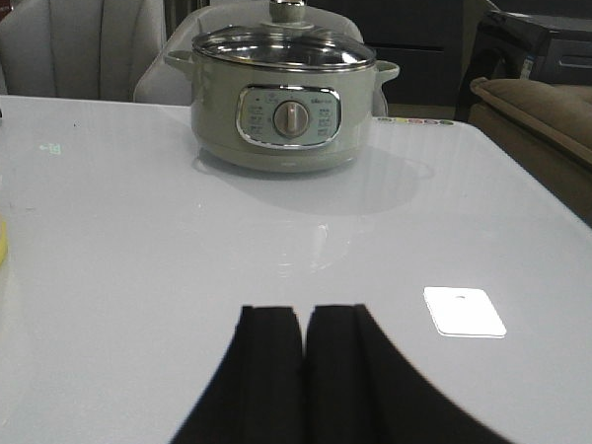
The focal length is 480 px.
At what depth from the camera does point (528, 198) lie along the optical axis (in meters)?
0.613

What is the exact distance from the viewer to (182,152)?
665mm

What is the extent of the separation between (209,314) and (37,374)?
0.119 metres

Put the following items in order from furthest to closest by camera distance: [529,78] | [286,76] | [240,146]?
1. [529,78]
2. [240,146]
3. [286,76]

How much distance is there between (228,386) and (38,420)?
0.849 ft

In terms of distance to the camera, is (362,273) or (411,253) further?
(411,253)

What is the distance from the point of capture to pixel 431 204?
1.886 feet

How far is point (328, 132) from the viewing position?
1.867 feet

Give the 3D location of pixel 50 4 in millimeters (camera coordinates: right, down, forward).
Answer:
(-699, -620, 1386)

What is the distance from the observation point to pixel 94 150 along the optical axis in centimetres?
64.8

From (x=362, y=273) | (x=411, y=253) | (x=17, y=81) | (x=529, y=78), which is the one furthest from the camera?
(x=529, y=78)

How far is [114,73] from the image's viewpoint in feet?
4.670

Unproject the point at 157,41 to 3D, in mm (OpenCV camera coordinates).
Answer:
(-378, -492, 1326)

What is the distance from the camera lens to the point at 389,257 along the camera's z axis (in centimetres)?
46.5

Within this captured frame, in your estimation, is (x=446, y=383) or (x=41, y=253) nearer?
(x=446, y=383)

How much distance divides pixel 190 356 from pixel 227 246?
143 millimetres

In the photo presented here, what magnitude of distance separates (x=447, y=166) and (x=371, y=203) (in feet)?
0.619

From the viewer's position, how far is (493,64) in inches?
78.06

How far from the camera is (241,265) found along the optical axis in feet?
1.433

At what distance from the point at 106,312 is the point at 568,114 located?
1252 mm

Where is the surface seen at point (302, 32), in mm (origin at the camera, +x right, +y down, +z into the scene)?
(8, -238, 606)

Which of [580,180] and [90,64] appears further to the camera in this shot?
[90,64]

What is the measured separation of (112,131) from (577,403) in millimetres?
650
